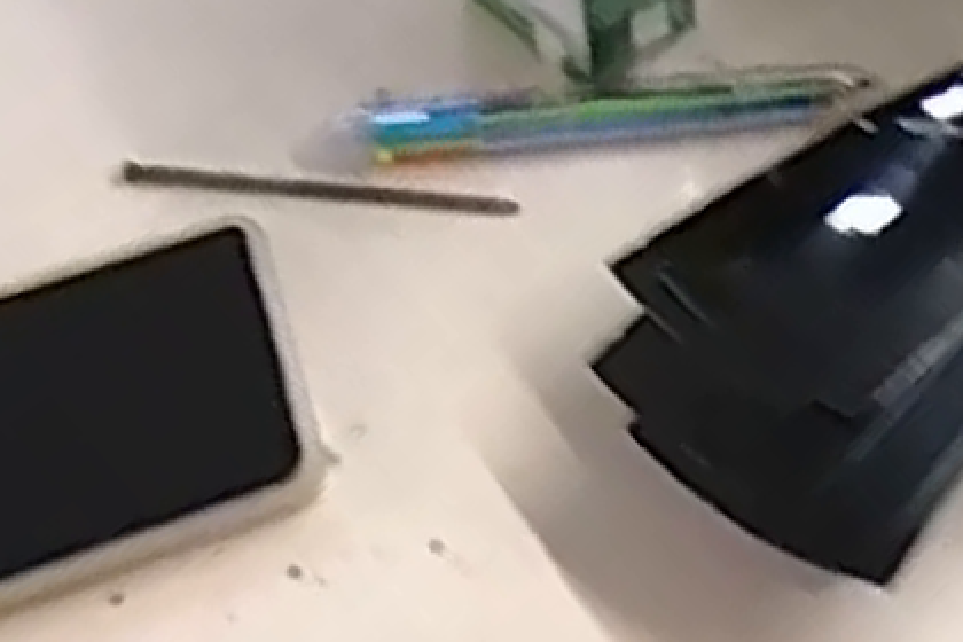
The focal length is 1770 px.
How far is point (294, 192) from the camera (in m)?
0.433
